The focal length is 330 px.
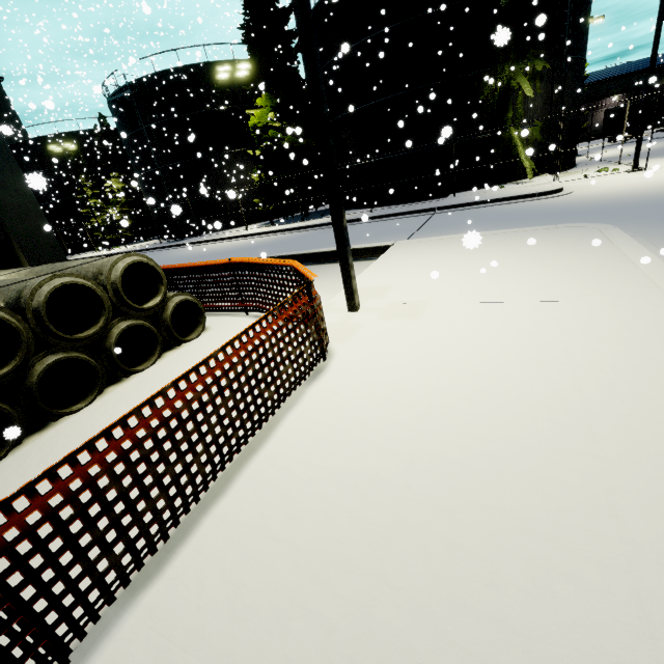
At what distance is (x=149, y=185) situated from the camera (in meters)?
30.6

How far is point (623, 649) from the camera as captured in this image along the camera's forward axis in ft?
4.96

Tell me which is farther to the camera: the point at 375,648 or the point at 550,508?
the point at 550,508

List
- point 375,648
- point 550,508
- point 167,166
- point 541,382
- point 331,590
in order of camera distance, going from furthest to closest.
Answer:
point 167,166 → point 541,382 → point 550,508 → point 331,590 → point 375,648

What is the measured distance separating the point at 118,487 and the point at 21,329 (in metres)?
3.48

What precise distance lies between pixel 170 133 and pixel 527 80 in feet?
84.7

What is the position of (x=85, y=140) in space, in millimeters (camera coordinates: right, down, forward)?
(-27159, -21099, 36594)

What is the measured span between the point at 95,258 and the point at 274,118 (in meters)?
22.1

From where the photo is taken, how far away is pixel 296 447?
10.1 feet

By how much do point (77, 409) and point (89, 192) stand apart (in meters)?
41.9

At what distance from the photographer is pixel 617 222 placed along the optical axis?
8867 mm

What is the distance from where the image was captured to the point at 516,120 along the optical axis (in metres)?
18.9

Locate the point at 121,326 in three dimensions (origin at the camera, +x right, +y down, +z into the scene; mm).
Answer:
(-3369, -92, 5324)

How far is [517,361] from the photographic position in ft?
11.9

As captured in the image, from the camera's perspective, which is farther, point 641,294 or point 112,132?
point 112,132

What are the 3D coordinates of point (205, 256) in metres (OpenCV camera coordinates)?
(-6.78, -4.05, 17.86)

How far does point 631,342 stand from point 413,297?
3.06 meters

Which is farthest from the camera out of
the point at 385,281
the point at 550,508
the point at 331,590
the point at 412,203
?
the point at 412,203

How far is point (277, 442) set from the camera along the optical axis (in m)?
3.19

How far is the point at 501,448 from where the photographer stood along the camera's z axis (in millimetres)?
2631

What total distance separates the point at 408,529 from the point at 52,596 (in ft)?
6.71

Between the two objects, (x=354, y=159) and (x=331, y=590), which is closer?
(x=331, y=590)

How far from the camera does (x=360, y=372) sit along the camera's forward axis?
399cm
